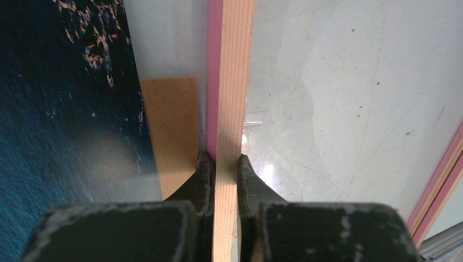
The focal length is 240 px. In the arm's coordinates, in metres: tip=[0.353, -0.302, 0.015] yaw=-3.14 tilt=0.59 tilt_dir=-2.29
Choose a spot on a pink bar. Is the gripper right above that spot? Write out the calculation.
Pink bar: at (213, 80)
Where the gripper would land: (226, 155)
Offset right in the image ≈ -0.011 m
Offset up in the image ≈ 0.053 m
Image right, in the arm's axes = (cos(yaw), sin(yaw)) = (cos(-3.14), sin(-3.14)) = (-1.000, -0.002)
Image up, in the arm's axes = (-sin(yaw), cos(yaw)) = (0.002, -1.000)
Move = offset right × image right + offset up × image up = -0.011 × (-1.000, -0.002) + 0.053 × (0.002, -1.000) = (0.011, -0.053) m
New position = tip + move = (0.353, -0.302) + (0.011, -0.053) = (0.364, -0.355) m
Length of the move = √(0.011² + (-0.053)²) = 0.054 m
Lined up (within 0.02 m)? 0.054 ≥ 0.02, so no
